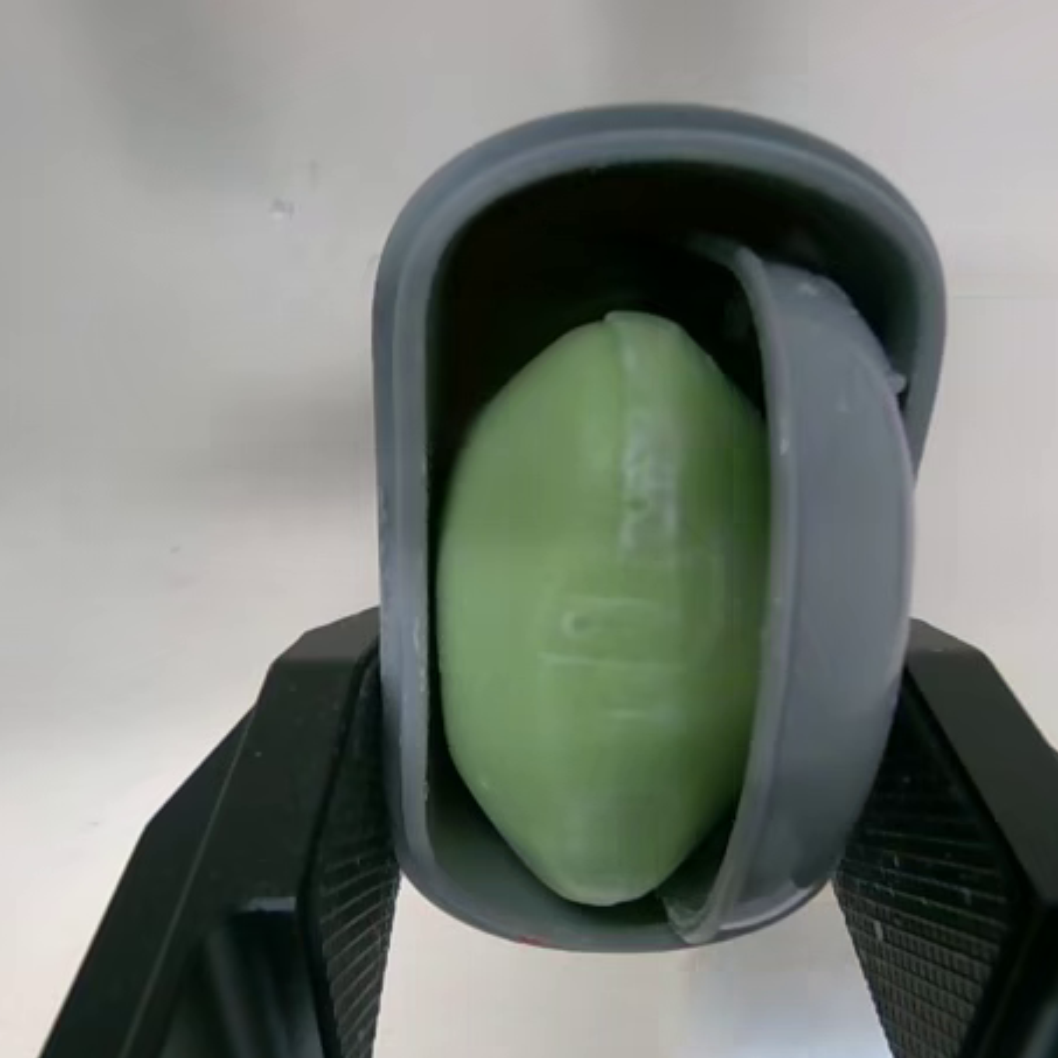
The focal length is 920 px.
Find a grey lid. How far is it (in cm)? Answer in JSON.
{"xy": [692, 216], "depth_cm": 6.7}
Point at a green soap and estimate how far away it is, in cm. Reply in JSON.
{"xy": [606, 524], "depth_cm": 6.0}
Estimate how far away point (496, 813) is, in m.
0.070
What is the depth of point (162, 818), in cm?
6.4
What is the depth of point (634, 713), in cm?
6.2
